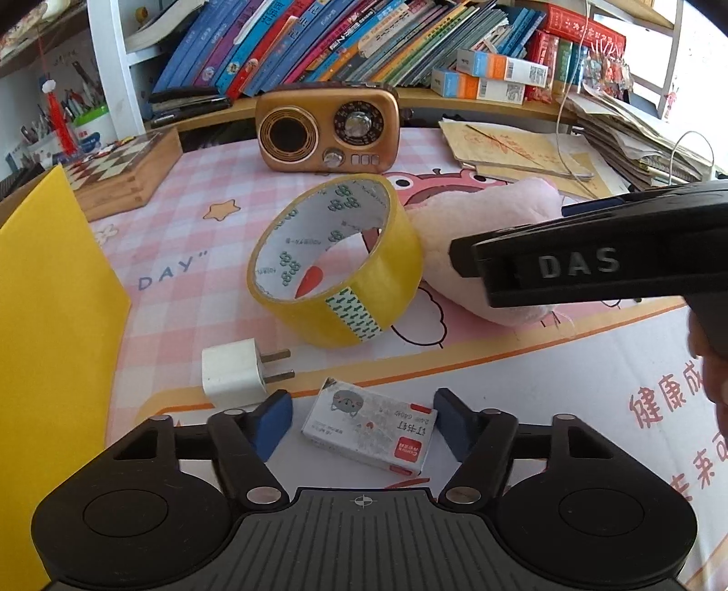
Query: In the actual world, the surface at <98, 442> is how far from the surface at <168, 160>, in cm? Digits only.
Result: 34.7
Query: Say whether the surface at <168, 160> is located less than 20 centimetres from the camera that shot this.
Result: no
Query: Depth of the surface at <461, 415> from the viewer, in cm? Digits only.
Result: 11.3
